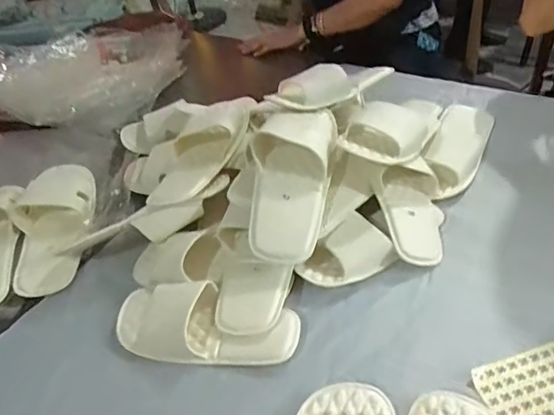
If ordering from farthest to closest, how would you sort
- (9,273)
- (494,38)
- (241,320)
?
(494,38) > (9,273) > (241,320)

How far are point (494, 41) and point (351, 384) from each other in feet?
7.716

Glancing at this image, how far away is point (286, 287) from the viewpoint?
0.604m

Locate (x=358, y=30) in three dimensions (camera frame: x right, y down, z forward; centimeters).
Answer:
(20.7, -44.7, 119.0)

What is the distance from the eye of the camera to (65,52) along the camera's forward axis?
1.219m

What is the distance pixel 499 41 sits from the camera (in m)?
2.356

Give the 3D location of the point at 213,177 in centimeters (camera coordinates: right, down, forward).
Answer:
(-9.4, -4.5, 69.9)

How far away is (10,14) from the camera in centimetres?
149.6

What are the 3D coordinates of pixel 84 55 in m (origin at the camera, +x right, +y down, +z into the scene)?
(-0.519, -0.410, 1.273)

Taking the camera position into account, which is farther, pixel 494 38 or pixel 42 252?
pixel 494 38

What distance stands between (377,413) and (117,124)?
0.831 metres

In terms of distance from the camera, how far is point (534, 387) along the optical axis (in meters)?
0.497

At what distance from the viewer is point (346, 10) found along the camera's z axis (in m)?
1.162

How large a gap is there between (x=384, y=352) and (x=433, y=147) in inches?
13.64

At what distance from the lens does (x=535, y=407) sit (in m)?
0.482

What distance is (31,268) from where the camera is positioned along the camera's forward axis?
28.14 inches

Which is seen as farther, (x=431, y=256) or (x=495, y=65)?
(x=495, y=65)

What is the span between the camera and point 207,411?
0.520 m

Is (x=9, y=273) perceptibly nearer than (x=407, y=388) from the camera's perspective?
No

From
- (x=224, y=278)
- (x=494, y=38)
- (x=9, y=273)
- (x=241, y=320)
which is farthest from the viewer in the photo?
(x=494, y=38)

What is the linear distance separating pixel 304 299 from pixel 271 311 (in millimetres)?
62

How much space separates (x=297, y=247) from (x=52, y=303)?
379mm

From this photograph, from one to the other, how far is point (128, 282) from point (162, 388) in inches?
7.15
